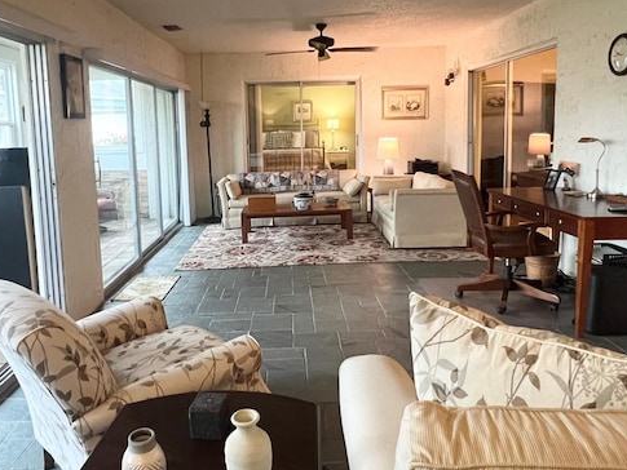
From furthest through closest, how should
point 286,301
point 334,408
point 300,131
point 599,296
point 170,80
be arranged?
1. point 300,131
2. point 170,80
3. point 286,301
4. point 599,296
5. point 334,408

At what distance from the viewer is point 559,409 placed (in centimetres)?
81

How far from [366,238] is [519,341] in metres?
5.39

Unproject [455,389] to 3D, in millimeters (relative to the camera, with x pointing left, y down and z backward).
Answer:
(-309, 335, -1158)

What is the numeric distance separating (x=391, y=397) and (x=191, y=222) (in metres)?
6.70

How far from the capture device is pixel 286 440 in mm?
1432

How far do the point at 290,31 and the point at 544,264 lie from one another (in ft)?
12.8

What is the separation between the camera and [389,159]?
25.7 ft

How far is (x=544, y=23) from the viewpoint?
4.86 meters

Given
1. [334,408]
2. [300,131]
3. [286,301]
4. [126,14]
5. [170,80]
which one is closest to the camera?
[334,408]

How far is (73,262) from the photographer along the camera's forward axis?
12.2 ft

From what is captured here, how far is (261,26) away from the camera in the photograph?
231 inches

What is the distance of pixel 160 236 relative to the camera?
668 cm

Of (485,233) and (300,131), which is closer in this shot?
(485,233)

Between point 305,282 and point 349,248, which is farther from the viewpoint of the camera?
point 349,248

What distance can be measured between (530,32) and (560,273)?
2384 mm

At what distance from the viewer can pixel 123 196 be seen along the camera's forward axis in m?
5.30

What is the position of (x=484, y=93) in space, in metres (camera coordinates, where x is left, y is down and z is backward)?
(-2.21, -1.84, -6.80)

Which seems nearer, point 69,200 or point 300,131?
point 69,200

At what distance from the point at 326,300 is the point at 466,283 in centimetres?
113

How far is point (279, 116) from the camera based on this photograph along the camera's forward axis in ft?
27.2

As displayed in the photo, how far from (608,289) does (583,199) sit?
88cm

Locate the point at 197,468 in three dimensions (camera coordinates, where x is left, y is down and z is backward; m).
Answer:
(0.28, 0.57, -1.30)
